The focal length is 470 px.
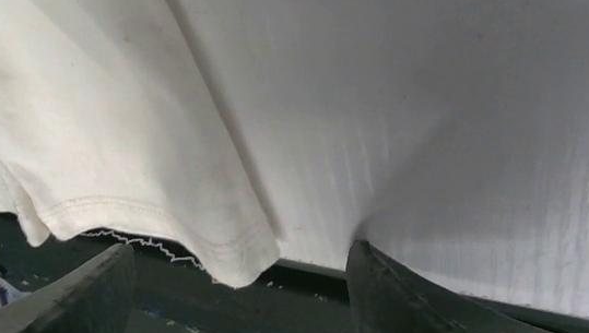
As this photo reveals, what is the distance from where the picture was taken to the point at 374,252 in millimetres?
132

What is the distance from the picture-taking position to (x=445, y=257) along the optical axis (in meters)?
0.140

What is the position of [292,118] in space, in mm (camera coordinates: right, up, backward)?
(-1, 13, -126)

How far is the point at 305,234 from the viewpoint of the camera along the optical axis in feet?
0.523

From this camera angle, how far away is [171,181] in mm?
153

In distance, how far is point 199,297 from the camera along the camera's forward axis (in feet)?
0.798

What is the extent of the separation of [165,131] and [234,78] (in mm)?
32

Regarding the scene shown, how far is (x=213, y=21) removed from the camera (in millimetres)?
113

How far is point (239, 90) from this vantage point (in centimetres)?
12.5

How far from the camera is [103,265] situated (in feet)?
0.373

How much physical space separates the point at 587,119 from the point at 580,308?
62 mm

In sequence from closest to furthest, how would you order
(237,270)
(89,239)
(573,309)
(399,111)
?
(399,111) < (573,309) < (237,270) < (89,239)

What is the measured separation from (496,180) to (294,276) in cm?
10.4

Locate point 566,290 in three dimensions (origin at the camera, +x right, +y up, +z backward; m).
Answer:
(0.071, -0.033, -0.130)

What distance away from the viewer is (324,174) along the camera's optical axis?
137mm

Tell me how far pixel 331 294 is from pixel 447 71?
0.115m

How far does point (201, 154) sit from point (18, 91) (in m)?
0.077

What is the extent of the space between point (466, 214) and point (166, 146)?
0.289 ft

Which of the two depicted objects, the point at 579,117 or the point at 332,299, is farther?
the point at 332,299

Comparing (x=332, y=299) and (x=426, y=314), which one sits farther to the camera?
(x=332, y=299)

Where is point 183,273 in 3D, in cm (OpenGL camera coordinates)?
(-5.7, -5.4, -23.4)

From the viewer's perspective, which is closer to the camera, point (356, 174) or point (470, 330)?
point (470, 330)

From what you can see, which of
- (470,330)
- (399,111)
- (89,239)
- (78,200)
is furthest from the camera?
(89,239)
